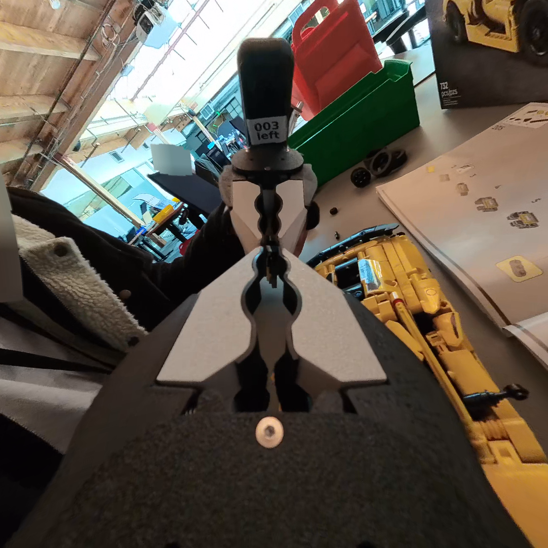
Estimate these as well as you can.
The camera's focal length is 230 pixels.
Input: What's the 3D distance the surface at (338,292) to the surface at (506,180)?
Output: about 26.9 cm
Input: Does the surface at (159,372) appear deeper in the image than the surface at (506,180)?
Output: no
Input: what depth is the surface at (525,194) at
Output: about 20.8 cm
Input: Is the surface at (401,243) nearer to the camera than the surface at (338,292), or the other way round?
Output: the surface at (338,292)
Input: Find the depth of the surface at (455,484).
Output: about 4.5 cm
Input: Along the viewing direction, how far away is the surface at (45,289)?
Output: about 26.5 cm
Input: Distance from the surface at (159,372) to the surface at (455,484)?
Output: about 7.3 cm
